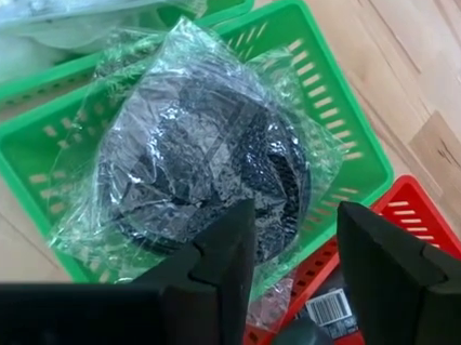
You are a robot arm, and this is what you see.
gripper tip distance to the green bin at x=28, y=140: 11 centimetres
